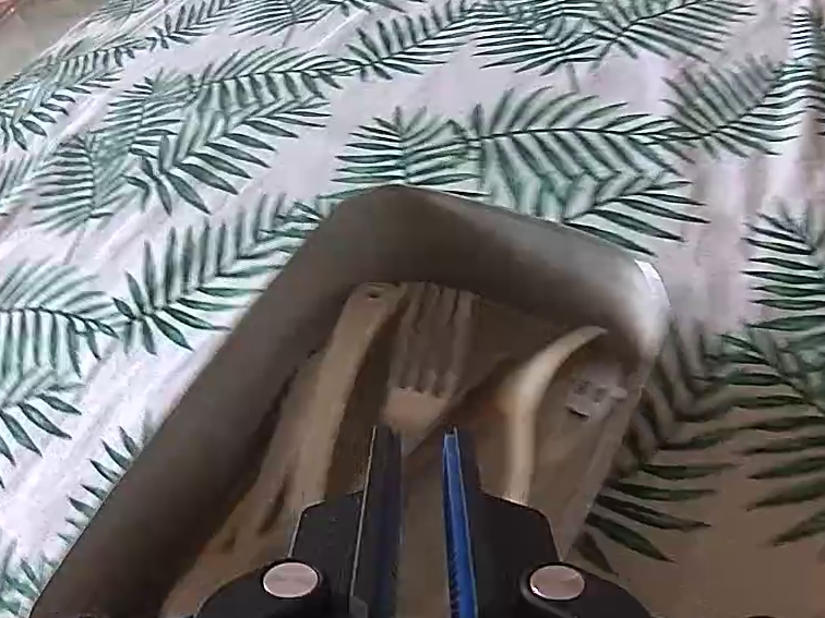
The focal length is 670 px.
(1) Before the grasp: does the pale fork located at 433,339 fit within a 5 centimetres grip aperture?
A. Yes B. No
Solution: A.
